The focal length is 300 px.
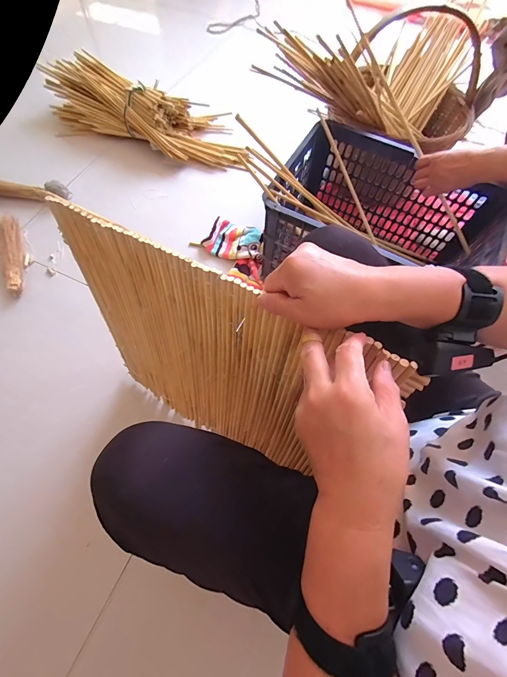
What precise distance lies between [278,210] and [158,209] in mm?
566

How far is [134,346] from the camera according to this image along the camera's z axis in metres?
0.581

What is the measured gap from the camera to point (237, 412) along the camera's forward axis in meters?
0.528

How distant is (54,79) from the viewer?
105.8 cm

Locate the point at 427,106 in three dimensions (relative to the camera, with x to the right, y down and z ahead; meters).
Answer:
(0.497, -0.662, 0.871)

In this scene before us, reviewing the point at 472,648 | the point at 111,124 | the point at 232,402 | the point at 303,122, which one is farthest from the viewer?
the point at 303,122

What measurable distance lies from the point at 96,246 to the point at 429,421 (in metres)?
0.483

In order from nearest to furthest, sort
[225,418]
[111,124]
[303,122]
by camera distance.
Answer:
[225,418]
[111,124]
[303,122]

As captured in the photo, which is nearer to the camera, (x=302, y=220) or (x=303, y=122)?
(x=302, y=220)

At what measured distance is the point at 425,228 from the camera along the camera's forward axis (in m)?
0.837

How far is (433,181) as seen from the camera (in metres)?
0.605

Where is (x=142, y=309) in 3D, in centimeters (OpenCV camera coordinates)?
(-17.0, -4.4, 46.5)

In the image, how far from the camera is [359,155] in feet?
2.471

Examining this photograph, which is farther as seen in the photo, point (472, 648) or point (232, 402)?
point (232, 402)

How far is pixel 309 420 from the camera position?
223 millimetres

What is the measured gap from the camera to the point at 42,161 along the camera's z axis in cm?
110.8

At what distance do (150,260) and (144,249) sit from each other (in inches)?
0.62

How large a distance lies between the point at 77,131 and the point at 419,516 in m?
1.434

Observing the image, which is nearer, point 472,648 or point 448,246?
point 472,648

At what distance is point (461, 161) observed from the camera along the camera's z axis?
57.6cm

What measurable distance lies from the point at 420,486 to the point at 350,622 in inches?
5.75

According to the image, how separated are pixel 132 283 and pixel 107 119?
3.171 feet

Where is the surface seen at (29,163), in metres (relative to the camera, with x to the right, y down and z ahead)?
(-0.812, -0.636, 1.107)
